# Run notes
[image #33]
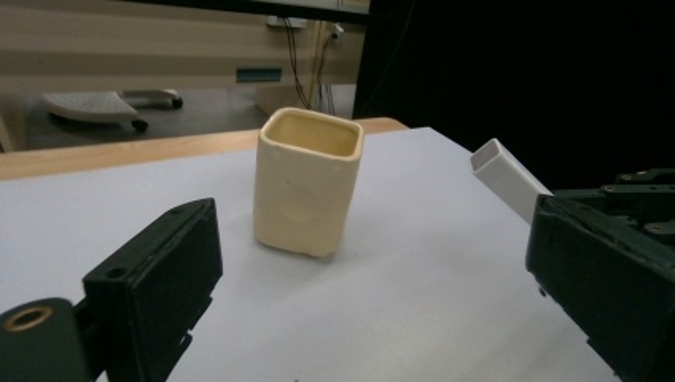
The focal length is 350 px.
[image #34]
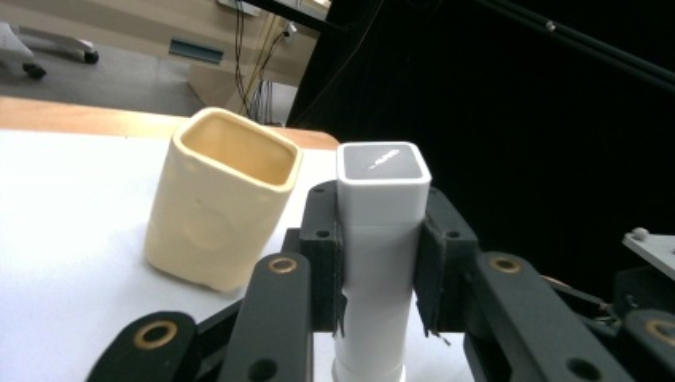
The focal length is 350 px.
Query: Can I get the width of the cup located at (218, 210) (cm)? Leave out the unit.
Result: 8.0
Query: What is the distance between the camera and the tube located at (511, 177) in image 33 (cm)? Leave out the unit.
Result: 18.9
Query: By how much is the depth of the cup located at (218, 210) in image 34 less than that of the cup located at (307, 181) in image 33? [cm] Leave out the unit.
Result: 4.9
